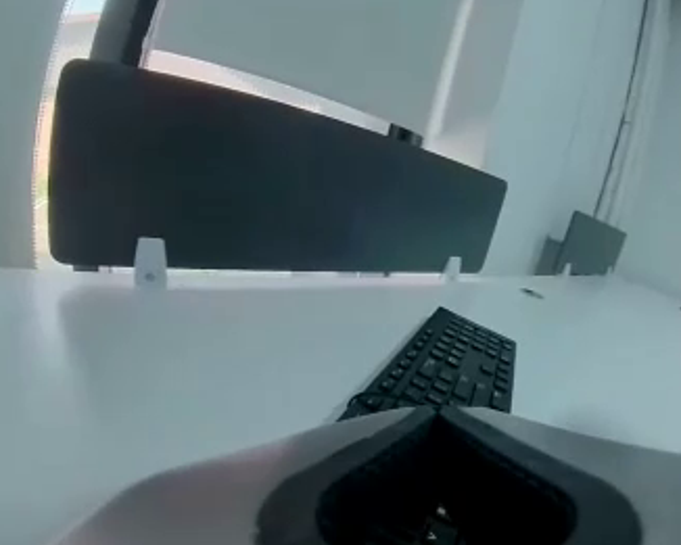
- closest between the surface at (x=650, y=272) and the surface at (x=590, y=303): the surface at (x=590, y=303)
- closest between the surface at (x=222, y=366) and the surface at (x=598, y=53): the surface at (x=222, y=366)
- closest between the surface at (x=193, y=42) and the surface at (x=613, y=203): the surface at (x=193, y=42)
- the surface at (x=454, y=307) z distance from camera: 513mm
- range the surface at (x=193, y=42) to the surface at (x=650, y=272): 2067mm
